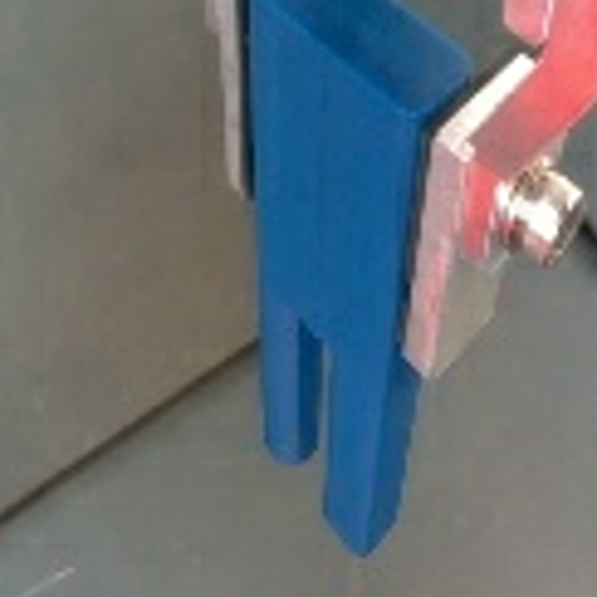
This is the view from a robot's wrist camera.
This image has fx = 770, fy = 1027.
Q1. Is distance camera to pixel <540, 491> smaller than 13 cm?
A) Yes
B) No
A1. B

Q2. Tell me the distance between the camera and pixel <574, 584>.
A) 19.6 cm
B) 29.3 cm
A2. B

Q3. Is the separation between pixel <423, 589> and the camera under 50 cm?
A) No
B) Yes
A3. B

